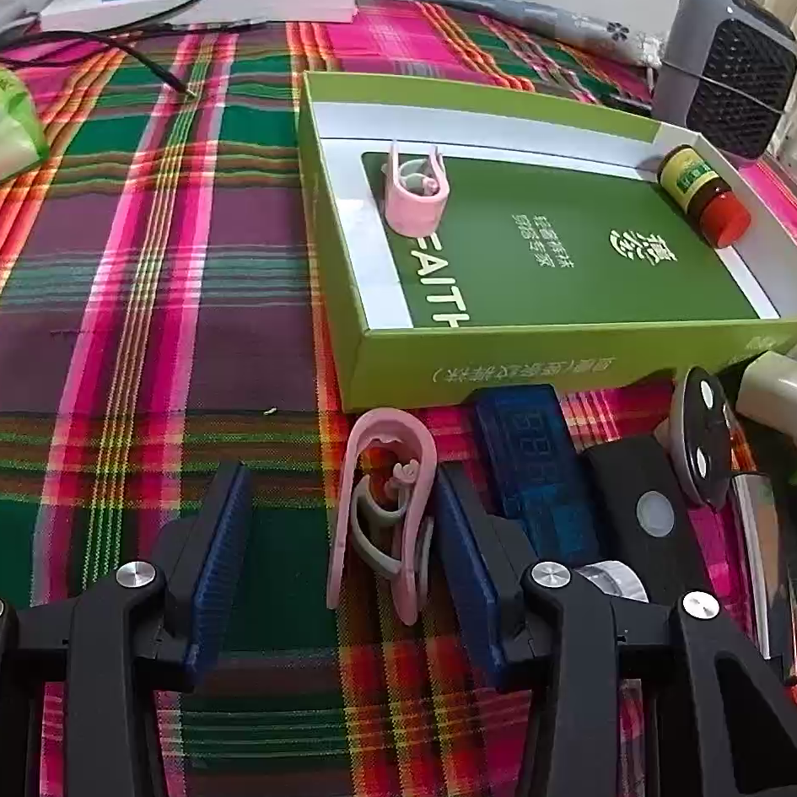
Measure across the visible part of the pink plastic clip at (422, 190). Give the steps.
Physical span ~ 2.3 cm
Opposite edges: (384, 189), (448, 192)
Span in pixels = sqrt((448 - 384)**2 + (192 - 189)**2) = 64 px
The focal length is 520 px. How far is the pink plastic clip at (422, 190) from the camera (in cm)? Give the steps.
Depth = focal length * physical span / span in pixels = 520 * 2.3 / 64 = 18.7 cm
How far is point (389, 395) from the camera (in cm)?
13.6
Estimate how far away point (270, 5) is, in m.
0.34
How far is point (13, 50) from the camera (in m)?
0.31
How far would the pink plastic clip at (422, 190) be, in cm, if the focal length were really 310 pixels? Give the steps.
Depth = focal length * physical span / span in pixels = 310 * 2.3 / 64 = 11.1 cm
